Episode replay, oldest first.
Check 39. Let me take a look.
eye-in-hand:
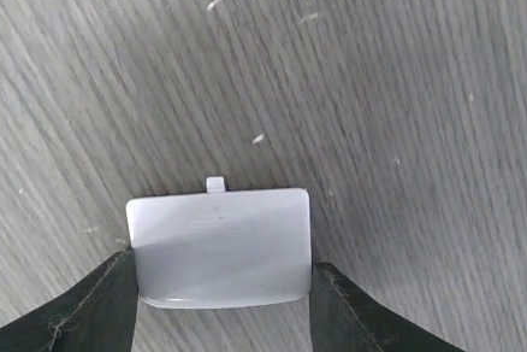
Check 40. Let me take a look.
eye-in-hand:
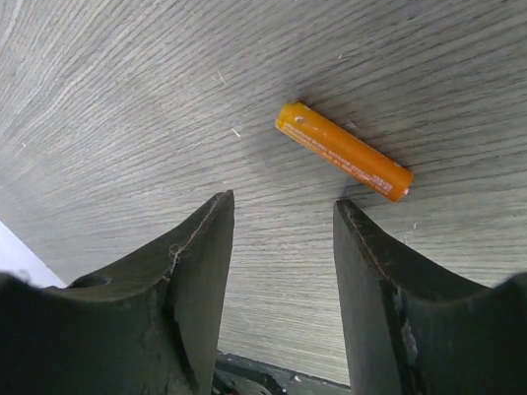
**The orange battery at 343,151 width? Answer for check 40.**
Somewhere near 1.0 centimetres.

